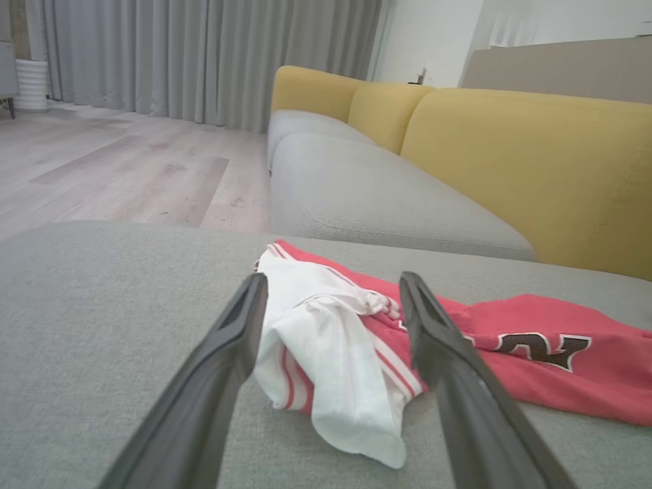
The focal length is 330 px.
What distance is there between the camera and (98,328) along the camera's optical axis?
0.761 ft

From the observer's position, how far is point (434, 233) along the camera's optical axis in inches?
25.98

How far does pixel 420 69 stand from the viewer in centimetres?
224.5

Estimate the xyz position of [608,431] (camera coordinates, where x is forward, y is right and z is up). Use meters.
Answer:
(0.219, 0.203, -0.134)

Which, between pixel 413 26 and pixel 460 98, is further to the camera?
pixel 413 26

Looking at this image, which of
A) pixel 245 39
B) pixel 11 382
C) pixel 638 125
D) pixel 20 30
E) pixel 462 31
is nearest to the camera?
pixel 11 382

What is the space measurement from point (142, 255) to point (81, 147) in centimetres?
202.8

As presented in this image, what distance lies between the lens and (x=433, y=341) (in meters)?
0.080

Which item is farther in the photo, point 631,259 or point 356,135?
point 356,135

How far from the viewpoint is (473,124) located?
1120 millimetres

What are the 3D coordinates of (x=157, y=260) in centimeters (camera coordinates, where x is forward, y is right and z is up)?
(32.8, -16.7, -1.6)

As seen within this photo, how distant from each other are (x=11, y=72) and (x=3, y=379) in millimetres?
2856

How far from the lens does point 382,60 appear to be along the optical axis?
3.039 m

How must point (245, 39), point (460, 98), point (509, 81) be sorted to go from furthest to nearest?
point (245, 39) → point (509, 81) → point (460, 98)

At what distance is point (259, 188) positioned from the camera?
5.893 feet

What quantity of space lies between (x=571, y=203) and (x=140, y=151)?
86.22 inches

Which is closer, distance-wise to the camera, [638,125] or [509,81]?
[638,125]

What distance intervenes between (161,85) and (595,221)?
3.594m

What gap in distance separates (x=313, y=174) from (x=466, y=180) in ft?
1.818

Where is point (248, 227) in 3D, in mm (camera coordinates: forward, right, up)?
(1328, -309, 68)

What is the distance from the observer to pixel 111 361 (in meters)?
0.208

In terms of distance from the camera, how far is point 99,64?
302.1cm

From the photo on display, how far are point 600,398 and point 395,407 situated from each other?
16.0 centimetres
